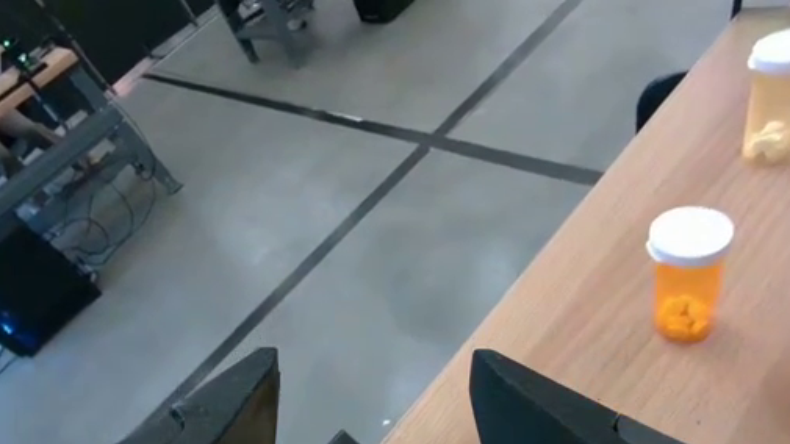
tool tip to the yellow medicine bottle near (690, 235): 149 millimetres
